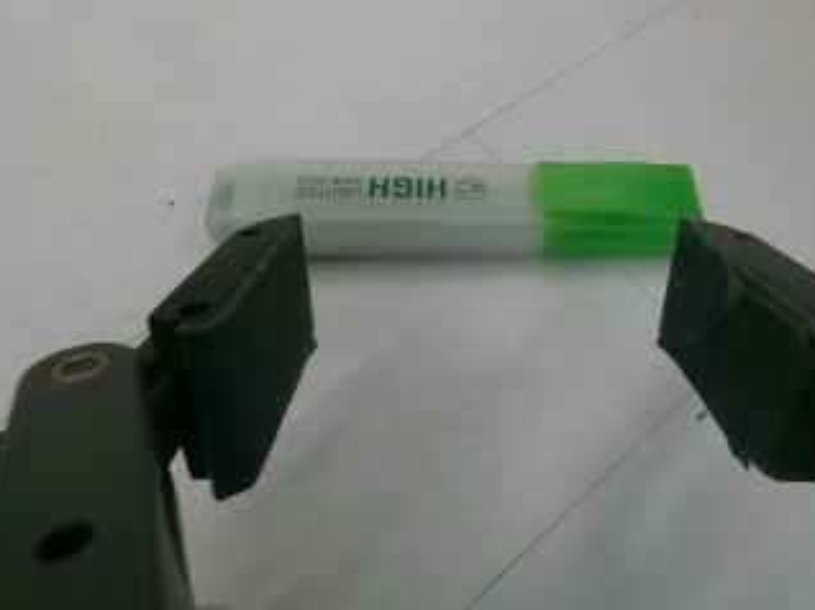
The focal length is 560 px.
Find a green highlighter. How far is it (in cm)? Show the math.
Position in the image: (454, 208)
Edge pixels: (208, 208), (700, 208)
Size in pixels = 700 - 208 = 492 px
Physical size: about 12.1 cm
Depth = focal length * physical size / size in pixels = 560 * 12.1 / 492 = 13.8 cm
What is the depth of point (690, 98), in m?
0.17
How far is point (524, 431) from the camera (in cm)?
12.2
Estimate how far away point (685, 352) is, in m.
0.10
